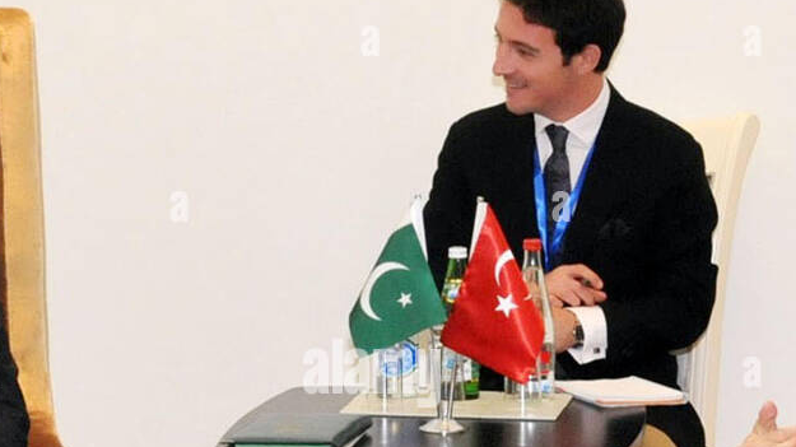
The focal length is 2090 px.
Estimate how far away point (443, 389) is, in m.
3.555
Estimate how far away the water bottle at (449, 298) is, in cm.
381.1
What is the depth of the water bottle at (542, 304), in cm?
373.4
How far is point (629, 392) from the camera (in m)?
3.857
